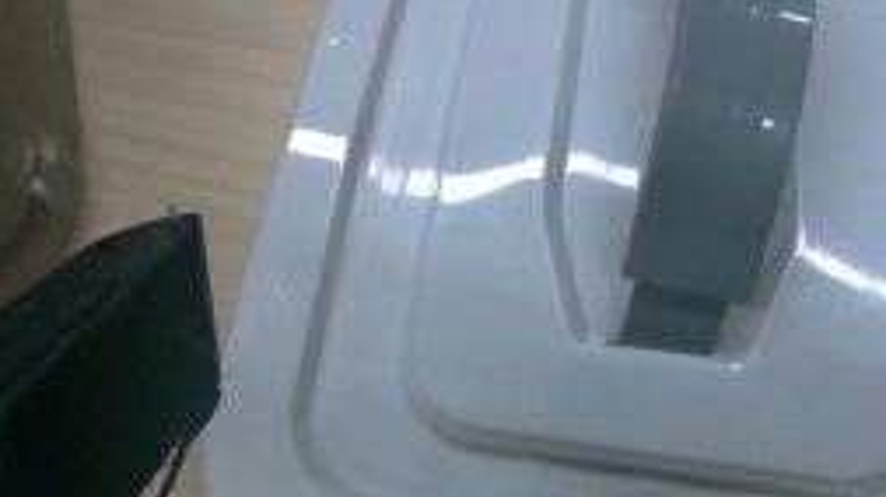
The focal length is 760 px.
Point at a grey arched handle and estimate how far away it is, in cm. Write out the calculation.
Location: (740, 43)
Endpoints: (664, 103), (796, 116)
Apparent size = √((796 − 664)² + (116 − 103)²) = 133 px
Actual size ≈ 2.3 cm
Distance from the camera = focal length × actual size / apparent size = 760 × 2.3 / 133 = 13.1 cm
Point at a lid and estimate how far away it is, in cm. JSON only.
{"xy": [474, 456], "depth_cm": 15.0}
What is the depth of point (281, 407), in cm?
15.2
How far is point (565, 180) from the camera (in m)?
0.175
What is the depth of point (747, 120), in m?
0.132
